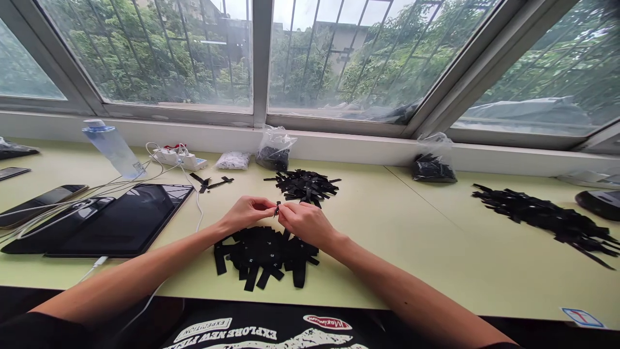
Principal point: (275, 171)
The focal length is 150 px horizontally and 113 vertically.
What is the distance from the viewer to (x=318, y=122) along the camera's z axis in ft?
2.40

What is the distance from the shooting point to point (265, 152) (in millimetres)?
513

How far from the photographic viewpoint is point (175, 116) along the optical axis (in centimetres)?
63.6

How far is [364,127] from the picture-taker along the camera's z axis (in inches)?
28.10

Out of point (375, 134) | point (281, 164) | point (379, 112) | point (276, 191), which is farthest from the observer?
point (375, 134)

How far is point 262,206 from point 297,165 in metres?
0.41

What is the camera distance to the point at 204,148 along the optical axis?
2.432 feet

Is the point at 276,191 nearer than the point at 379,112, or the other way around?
the point at 276,191

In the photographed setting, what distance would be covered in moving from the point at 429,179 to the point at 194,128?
1.03m

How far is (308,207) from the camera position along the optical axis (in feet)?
0.99

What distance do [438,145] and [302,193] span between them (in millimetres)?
586

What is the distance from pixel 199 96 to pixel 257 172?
4.87 meters

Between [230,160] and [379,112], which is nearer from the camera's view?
[230,160]

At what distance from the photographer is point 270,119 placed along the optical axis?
2.251ft

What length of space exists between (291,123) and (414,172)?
590 mm

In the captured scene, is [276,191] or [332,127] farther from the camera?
[332,127]

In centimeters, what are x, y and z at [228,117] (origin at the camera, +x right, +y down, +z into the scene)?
(-19.7, -30.0, 63.9)

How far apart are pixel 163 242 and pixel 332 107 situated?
1.03 m

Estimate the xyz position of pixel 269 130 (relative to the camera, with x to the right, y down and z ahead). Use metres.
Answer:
(-0.018, -0.171, 0.479)

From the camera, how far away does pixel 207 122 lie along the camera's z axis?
25.57 inches

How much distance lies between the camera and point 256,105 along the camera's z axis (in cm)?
59.2

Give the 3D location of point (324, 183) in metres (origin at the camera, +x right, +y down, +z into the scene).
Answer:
(0.165, 0.055, 0.510)

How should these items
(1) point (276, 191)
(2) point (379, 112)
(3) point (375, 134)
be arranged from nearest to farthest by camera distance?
(1) point (276, 191) < (2) point (379, 112) < (3) point (375, 134)
